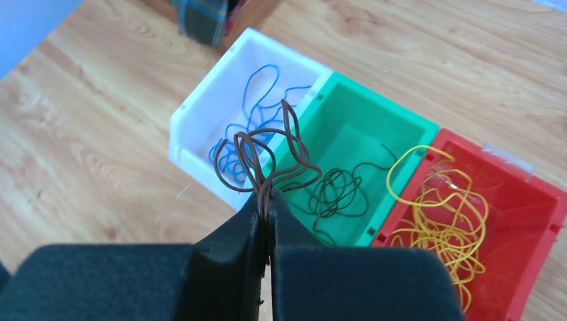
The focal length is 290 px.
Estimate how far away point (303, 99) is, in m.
0.303
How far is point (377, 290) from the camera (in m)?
0.031
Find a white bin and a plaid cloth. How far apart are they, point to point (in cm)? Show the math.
White bin: pixel (209, 110), depth ≈ 35.1 cm
Plaid cloth: pixel (205, 16), depth ≈ 35.0 cm
Gap across the image ≈ 11.6 cm
Depth gap = 35.1 - 35.0 = 0.1 cm
Straight-line distance = √(gap across the image² + depth gap²) = √(11.6² + 0.1²) = 11.6 cm
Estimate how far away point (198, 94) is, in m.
0.321
